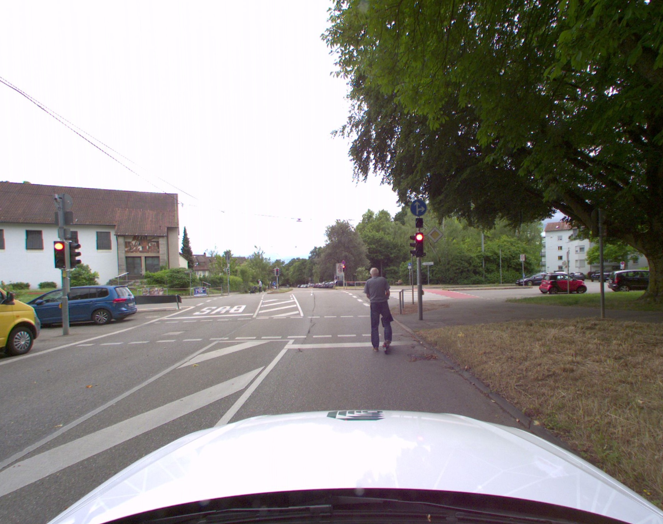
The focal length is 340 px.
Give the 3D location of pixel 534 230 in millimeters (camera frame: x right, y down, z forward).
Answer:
(27773, -4210, 45243)

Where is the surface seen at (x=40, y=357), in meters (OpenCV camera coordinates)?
(-6.45, 2.11, 7.87)

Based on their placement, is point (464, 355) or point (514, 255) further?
point (514, 255)

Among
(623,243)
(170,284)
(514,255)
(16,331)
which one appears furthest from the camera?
(514,255)

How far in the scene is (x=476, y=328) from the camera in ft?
24.8

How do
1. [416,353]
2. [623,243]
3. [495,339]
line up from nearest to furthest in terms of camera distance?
[495,339] < [416,353] < [623,243]

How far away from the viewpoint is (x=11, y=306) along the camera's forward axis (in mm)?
8246

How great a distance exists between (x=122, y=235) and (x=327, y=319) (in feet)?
126

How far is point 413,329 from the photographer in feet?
31.7

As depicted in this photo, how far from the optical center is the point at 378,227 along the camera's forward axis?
2852 inches

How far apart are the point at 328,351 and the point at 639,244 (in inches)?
481

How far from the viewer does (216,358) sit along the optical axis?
6.93m

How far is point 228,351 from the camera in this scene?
7.57m

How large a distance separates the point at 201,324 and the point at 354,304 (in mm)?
9386

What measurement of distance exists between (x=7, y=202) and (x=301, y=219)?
38.1m

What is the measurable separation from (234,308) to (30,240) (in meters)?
37.1

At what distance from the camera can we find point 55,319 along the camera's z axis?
1399cm

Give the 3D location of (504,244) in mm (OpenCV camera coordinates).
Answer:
(21926, -2165, 42120)

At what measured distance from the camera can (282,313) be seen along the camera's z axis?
15.8m

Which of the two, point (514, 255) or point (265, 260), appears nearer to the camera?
point (514, 255)

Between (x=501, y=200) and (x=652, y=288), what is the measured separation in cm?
650

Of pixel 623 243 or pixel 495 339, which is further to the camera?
pixel 623 243

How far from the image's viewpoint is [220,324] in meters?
12.7
